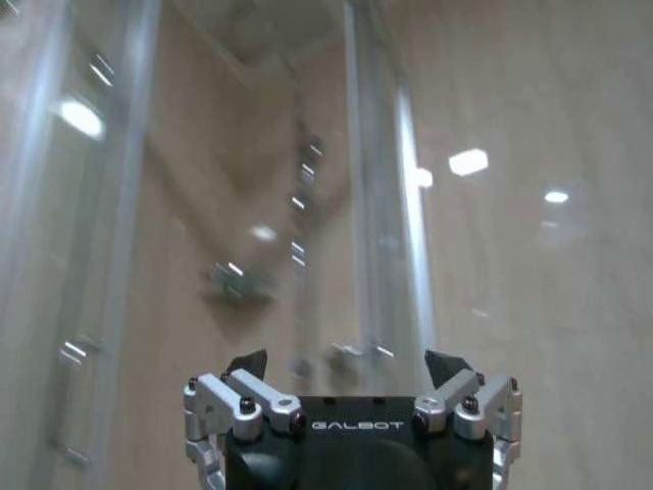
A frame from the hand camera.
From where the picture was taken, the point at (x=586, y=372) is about 84 cm away.
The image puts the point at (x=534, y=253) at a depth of 95 cm.
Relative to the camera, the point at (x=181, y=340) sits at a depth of 114 cm.
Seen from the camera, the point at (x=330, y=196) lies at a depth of 129 cm.
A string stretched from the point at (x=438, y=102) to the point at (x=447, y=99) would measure 3 cm.
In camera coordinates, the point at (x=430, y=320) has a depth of 101 cm.
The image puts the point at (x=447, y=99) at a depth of 117 cm.
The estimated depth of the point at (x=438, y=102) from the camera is 118 cm.
